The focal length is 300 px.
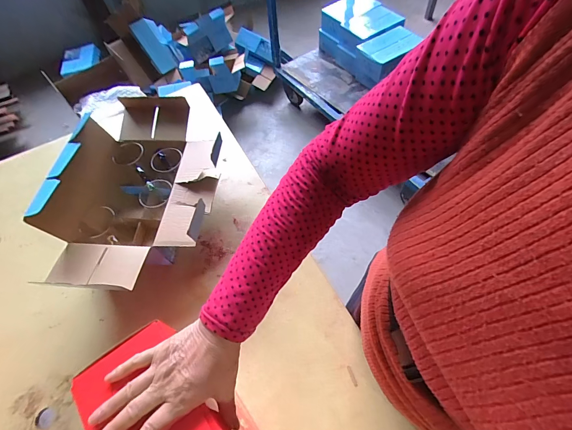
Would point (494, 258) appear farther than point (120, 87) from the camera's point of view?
No

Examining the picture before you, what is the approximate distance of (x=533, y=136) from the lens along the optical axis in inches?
7.28

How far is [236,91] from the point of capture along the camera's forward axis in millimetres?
1946

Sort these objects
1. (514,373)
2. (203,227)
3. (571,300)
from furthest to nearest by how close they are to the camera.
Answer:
1. (203,227)
2. (514,373)
3. (571,300)

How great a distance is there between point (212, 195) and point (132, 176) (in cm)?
25.5

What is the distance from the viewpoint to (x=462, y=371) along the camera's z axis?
0.238 metres

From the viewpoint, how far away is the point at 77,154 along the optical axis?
2.145 ft

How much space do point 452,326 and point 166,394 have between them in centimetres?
28.9

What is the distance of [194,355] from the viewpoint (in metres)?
0.337

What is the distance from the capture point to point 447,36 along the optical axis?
0.223m

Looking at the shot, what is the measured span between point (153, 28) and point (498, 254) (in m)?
2.114

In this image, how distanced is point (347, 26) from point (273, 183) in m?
0.985

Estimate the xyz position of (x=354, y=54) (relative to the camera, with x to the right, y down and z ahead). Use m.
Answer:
(0.384, -0.890, 1.691)

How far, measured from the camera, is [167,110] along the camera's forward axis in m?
0.792

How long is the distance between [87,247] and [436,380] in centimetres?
66.1

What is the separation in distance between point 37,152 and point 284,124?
1297 mm

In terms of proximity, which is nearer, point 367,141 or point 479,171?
point 479,171

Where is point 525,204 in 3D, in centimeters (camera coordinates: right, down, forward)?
(14.6, -0.7, 18.6)

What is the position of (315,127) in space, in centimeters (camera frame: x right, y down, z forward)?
(18.3, -54.2, 188.4)

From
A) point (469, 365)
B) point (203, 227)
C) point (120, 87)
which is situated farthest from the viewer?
point (120, 87)

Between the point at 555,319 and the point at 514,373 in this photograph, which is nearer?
the point at 555,319

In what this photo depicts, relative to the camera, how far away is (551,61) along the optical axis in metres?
0.173

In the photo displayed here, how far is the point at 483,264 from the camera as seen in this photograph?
21.3cm
